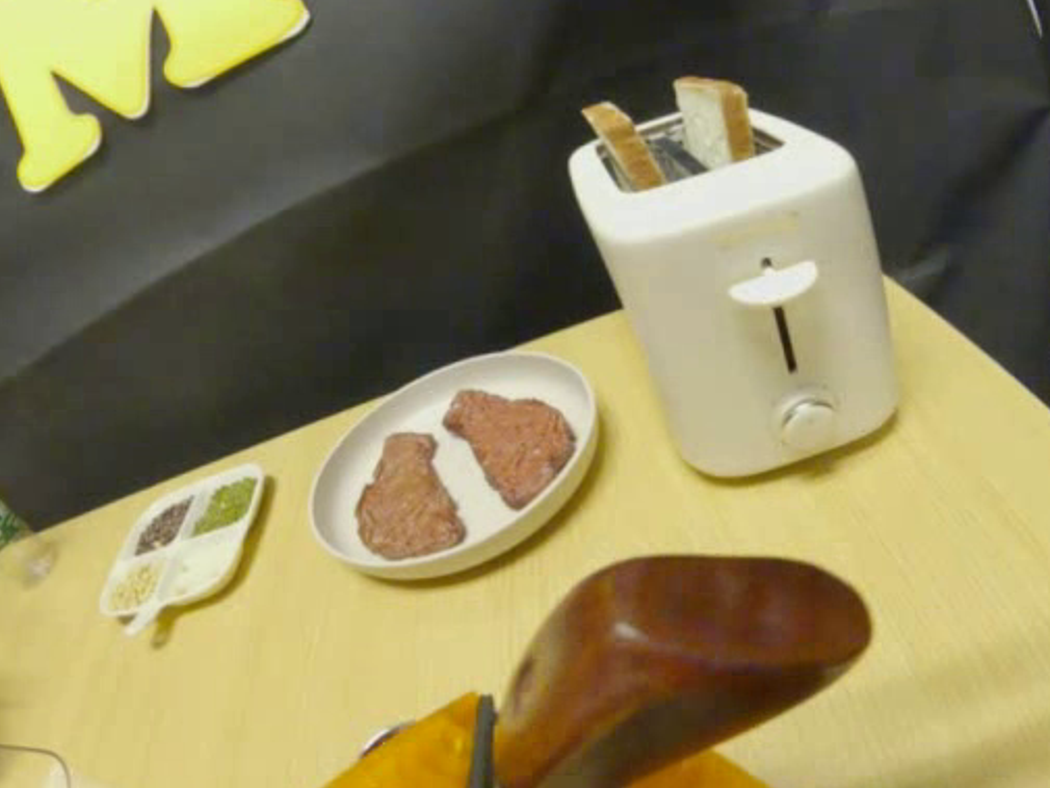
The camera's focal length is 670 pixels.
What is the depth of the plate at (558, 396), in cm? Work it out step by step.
Real span ≈ 20.7 cm
Edge pixels: (319, 537), (592, 401)
Apparent span = √((592 − 319)² + (537 − 401)²) = 305 px
Distance from the camera = focal length × real span ÷ apparent span = 670 × 20.7 ÷ 305 = 45.5 cm
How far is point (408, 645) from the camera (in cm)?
34.2
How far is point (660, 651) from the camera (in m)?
0.066
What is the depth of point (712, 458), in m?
0.337
